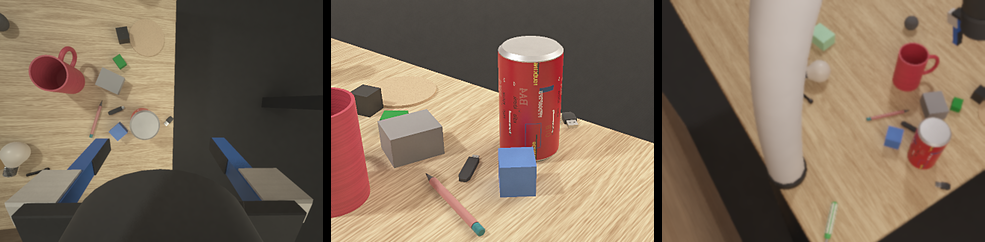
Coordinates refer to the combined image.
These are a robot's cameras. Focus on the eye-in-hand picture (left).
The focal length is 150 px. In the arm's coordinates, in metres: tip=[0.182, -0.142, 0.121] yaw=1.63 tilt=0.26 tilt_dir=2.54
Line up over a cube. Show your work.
Cube: pixel (118, 131)
Spot straight below the gripper: (144, 117)
Gap right in the picture ≈ -0.063 m
Gap up in the picture ≈ -0.046 m
Picture right, in the arm's axes = (cos(yaw), sin(yaw)) = (cos(1.63), sin(1.63)) = (-0.059, 0.998)
Picture up, in the arm's axes = (-sin(yaw), cos(yaw)) = (-0.998, -0.059)
Move = gap right × picture right + gap up × picture up = -0.063 × (-0.059, 0.998) + (-0.046) × (-0.998, -0.059) = (0.050, -0.060) m
Target = tip + move = (0.182, -0.142) + (0.050, -0.060) = (0.232, -0.202) m
Distance to move = √(0.050² + (-0.060)²) = 0.078 m
Lined up before moving (within 0.02 m)? 0.078 ≥ 0.02, so no
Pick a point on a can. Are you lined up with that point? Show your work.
Can: pixel (144, 124)
Spot straight below the gripper: (144, 117)
Gap right in the picture ≈ 0.001 m
Gap up in the picture ≈ -0.016 m
Picture right, in the arm's axes = (cos(yaw), sin(yaw)) = (cos(1.63), sin(1.63)) = (-0.059, 0.998)
Picture up, in the arm's axes = (-sin(yaw), cos(yaw)) = (-0.998, -0.059)
Move = gap right × picture right + gap up × picture up = 0.001 × (-0.059, 0.998) + (-0.016) × (-0.998, -0.059) = (0.016, 0.002) m
Target = tip + move = (0.182, -0.142) + (0.016, 0.002) = (0.198, -0.140) m
Distance to move = √(0.016² + 0.002²) = 0.016 m
Lined up (within 0.02 m)? 0.016 < 0.02, so yes
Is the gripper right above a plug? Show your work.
Plug: pixel (116, 110)
Spot straight below the gripper: (144, 117)
Gap right in the picture ≈ -0.071 m
Gap up in the picture ≈ 0.007 m
Picture right, in the arm's axes = (cos(yaw), sin(yaw)) = (cos(1.63), sin(1.63)) = (-0.059, 0.998)
Picture up, in the arm's axes = (-sin(yaw), cos(yaw)) = (-0.998, -0.059)
Move = gap right × picture right + gap up × picture up = -0.071 × (-0.059, 0.998) + 0.007 × (-0.998, -0.059) = (-0.003, -0.071) m
Target = tip + move = (0.182, -0.142) + (-0.003, -0.071) = (0.179, -0.213) m
Distance to move = √((-0.003)² + (-0.071)²) = 0.071 m
Lined up (within 0.02 m)? 0.071 ≥ 0.02, so no
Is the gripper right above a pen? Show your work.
Pen: pixel (96, 120)
Spot straight below the gripper: (144, 117)
Gap right in the picture ≈ -0.124 m
Gap up in the picture ≈ -0.019 m
Picture right, in the arm's axes = (cos(yaw), sin(yaw)) = (cos(1.63), sin(1.63)) = (-0.059, 0.998)
Picture up, in the arm's axes = (-sin(yaw), cos(yaw)) = (-0.998, -0.059)
Move = gap right × picture right + gap up × picture up = -0.124 × (-0.059, 0.998) + (-0.019) × (-0.998, -0.059) = (0.026, -0.123) m
Target = tip + move = (0.182, -0.142) + (0.026, -0.123) = (0.208, -0.265) m
Distance to move = √(0.026² + (-0.123)²) = 0.126 m
Lined up (within 0.02 m)? 0.126 ≥ 0.02, so no
